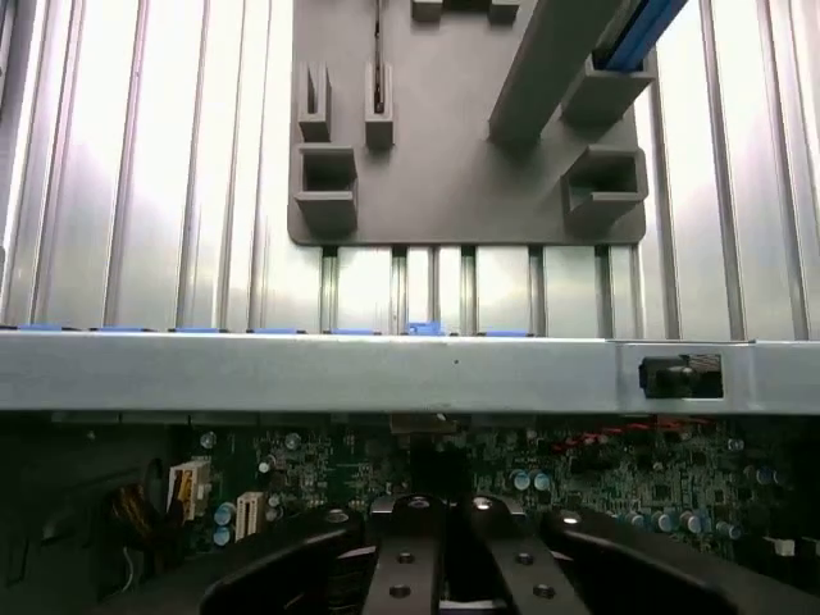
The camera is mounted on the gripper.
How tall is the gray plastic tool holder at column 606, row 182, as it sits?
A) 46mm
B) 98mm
A
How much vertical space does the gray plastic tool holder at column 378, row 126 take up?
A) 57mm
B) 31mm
B
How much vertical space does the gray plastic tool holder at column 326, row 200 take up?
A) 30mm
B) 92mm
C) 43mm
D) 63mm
C
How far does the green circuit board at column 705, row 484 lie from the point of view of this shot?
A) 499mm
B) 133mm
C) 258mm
C
